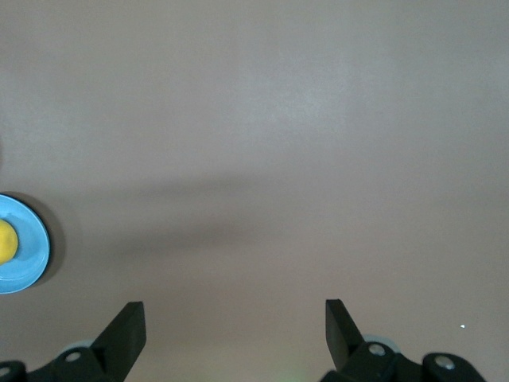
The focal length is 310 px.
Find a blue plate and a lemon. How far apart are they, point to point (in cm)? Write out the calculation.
Blue plate: at (20, 272), depth ≈ 59.0 cm
Lemon: at (8, 234), depth ≈ 55.3 cm
Gap across the image ≈ 7.9 cm
Depth gap = 59.0 - 55.3 = 3.7 cm
Total distance = √(gap across the image² + depth gap²) = √(7.9² + 3.7²) = 8.7 cm
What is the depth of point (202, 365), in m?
0.65
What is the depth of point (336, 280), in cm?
61.8
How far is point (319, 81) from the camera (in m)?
0.55
